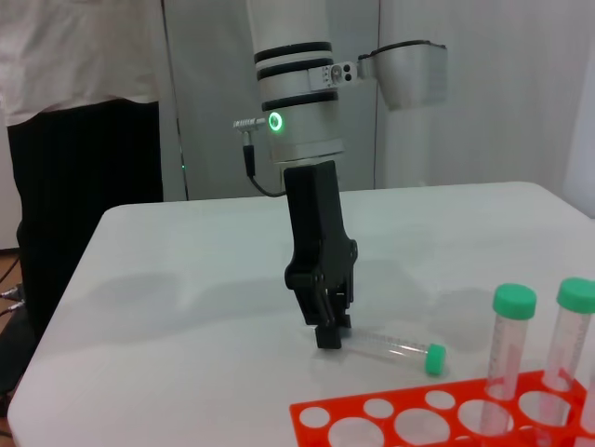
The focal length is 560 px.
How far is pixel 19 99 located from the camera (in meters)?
1.011

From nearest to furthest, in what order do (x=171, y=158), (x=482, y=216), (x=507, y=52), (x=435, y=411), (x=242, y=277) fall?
(x=435, y=411)
(x=242, y=277)
(x=482, y=216)
(x=507, y=52)
(x=171, y=158)

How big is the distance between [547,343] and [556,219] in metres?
0.283

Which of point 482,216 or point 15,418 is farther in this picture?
point 482,216

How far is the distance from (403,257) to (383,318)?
0.121 metres

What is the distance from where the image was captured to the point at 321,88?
37.2 cm

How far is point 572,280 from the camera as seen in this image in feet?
1.068

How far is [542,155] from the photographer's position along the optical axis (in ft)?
2.752

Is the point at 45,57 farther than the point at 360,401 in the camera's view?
Yes

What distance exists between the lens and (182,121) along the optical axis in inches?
70.17

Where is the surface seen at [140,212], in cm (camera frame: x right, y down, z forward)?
(-20.2, -1.5, 69.9)

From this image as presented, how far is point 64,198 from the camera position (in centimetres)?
114.6

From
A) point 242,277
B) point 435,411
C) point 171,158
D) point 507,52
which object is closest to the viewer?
point 435,411

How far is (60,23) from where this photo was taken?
998 millimetres

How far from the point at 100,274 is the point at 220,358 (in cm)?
18.8

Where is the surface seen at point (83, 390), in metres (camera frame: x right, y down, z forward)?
(-0.160, 0.120, 0.412)

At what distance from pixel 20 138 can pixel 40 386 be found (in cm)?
80.2

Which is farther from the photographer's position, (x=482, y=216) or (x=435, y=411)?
(x=482, y=216)

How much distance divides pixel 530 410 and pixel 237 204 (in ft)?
1.561

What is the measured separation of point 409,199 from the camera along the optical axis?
0.760 metres

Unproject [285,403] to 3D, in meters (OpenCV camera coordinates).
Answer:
(-0.013, 0.127, 0.404)

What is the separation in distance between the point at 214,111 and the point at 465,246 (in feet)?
4.153

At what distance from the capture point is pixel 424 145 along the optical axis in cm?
128.8
